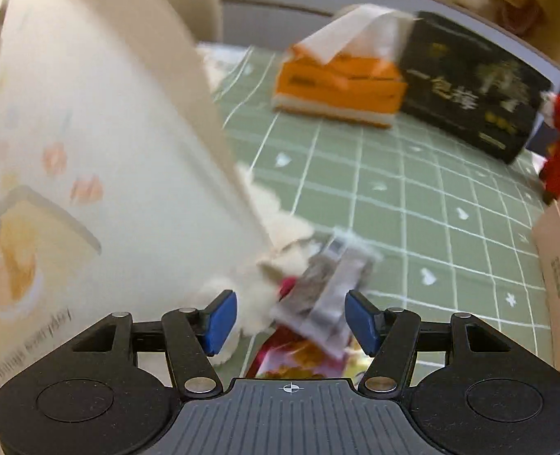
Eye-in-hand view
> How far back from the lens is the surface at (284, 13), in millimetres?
about 950 millimetres
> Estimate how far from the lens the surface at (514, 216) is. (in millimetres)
about 298 millimetres
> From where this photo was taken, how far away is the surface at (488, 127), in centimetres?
about 35.7 centimetres
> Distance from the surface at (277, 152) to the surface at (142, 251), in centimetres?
about 18.8 centimetres
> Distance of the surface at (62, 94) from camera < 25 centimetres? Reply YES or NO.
YES
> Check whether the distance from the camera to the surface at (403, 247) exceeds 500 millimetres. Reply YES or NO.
NO
